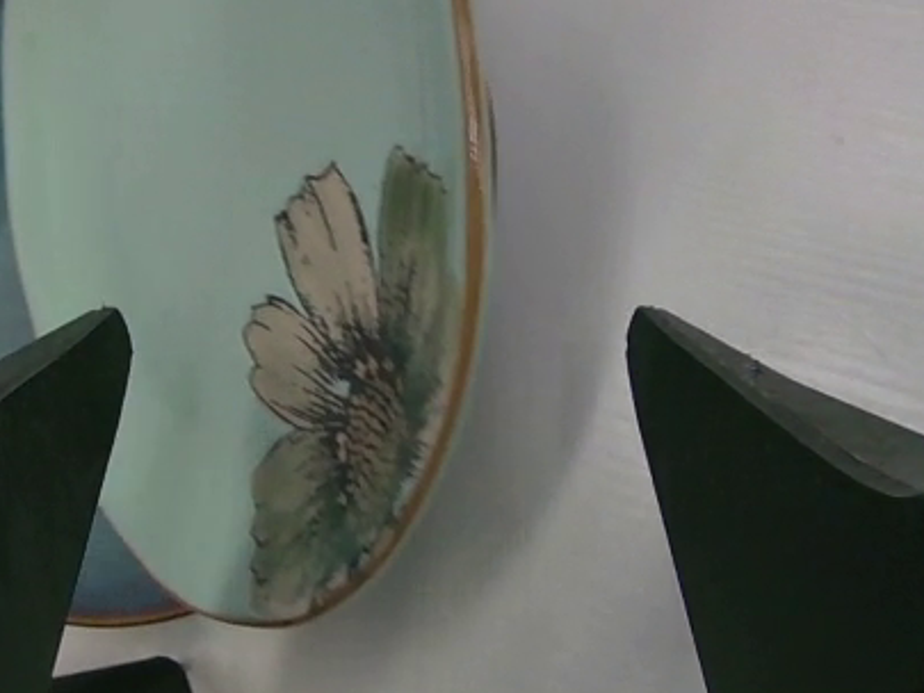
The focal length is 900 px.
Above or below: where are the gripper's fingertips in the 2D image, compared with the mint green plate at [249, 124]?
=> below
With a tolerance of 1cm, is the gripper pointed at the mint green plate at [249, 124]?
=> no
